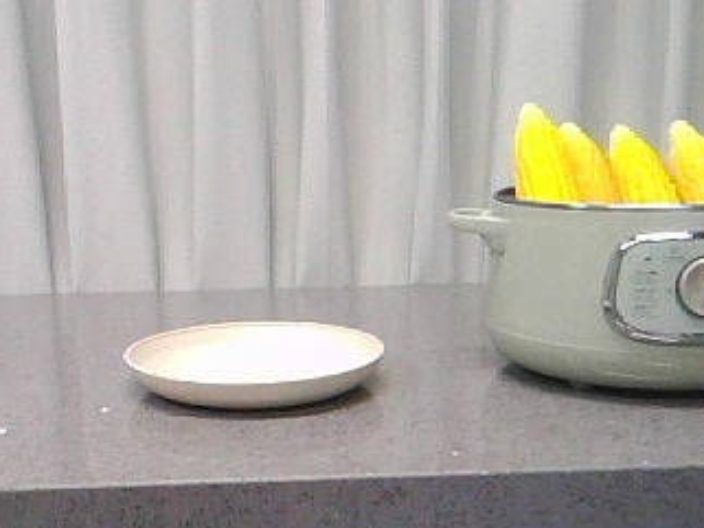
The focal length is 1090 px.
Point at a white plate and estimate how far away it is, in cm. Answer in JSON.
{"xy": [229, 364], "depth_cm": 90.4}
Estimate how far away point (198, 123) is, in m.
1.18
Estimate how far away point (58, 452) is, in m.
0.70
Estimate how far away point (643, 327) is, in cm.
74.8
